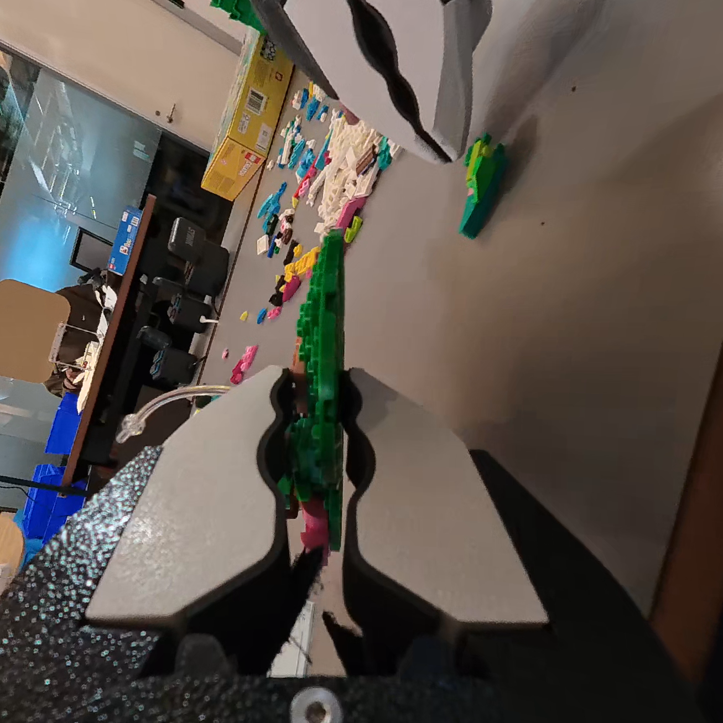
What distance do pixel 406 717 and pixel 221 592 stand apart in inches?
1.18

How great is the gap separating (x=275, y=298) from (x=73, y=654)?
36.2cm

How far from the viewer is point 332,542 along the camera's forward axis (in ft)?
0.36

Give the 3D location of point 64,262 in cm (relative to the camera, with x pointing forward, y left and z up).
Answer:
(343.1, 240.1, 79.7)

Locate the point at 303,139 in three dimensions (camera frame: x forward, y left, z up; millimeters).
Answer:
(497, 66, 234)

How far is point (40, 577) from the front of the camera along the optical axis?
0.196ft

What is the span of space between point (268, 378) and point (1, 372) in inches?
71.70

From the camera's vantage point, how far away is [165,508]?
7.4 cm

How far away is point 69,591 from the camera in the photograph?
58 millimetres

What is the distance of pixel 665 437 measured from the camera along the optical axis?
115 millimetres

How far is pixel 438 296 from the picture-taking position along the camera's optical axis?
0.21 m

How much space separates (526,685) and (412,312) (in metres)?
0.18

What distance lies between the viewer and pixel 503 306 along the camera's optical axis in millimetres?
175

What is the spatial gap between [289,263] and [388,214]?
0.16 meters

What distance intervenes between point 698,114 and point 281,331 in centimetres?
28.6

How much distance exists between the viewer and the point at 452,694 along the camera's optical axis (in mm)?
49

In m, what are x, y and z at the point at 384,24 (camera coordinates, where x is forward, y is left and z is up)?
(0.185, -0.007, 0.127)

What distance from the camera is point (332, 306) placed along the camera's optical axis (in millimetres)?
107
